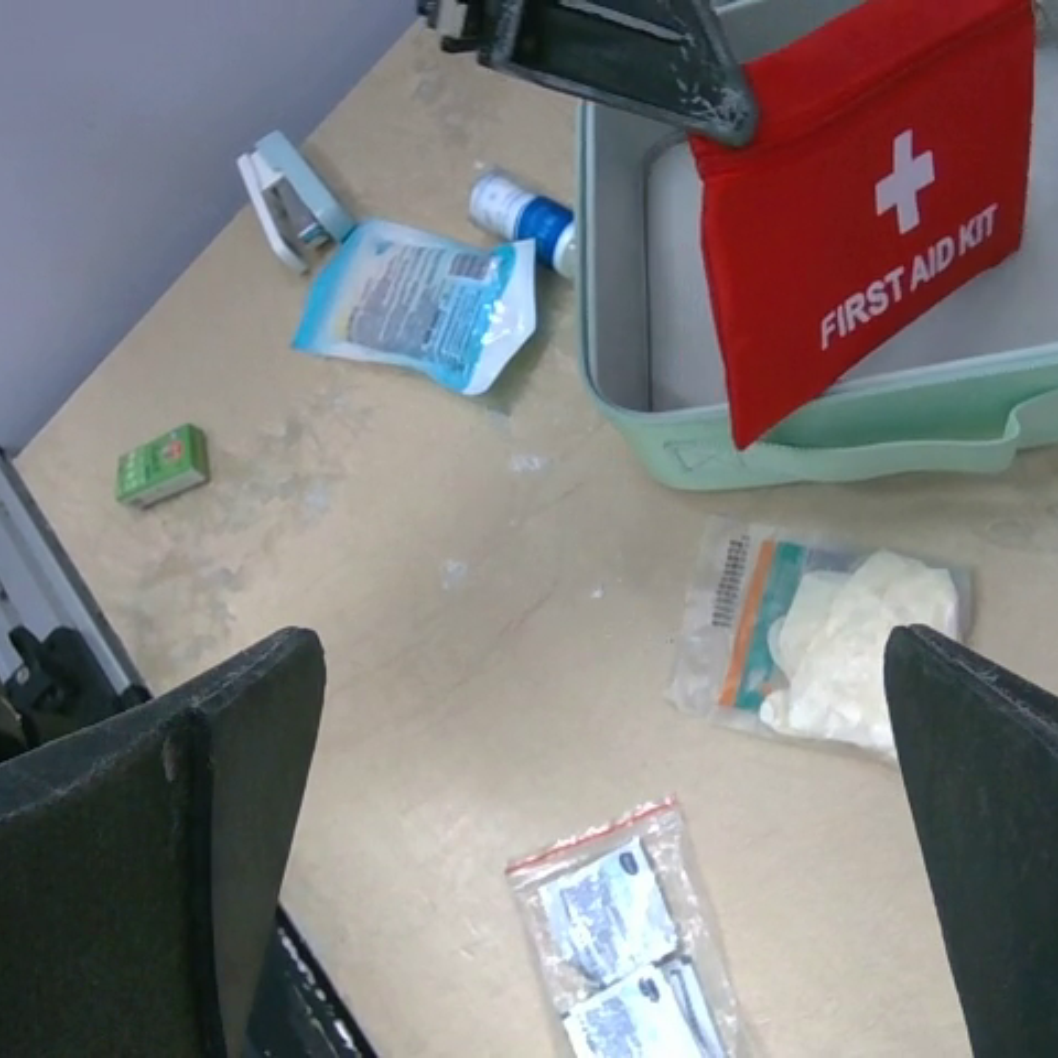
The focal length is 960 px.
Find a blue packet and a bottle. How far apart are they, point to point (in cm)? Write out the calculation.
Blue packet: at (422, 303), depth ≈ 55.4 cm
Bottle: at (521, 214), depth ≈ 53.1 cm
Gap across the image ≈ 7.4 cm
Depth gap = 55.4 - 53.1 = 2.3 cm
Distance = √(gap across the image² + depth gap²) = √(7.4² + 2.3²) = 7.7 cm
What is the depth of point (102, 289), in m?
0.671
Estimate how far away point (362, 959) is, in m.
0.460
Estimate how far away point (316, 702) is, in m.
0.147
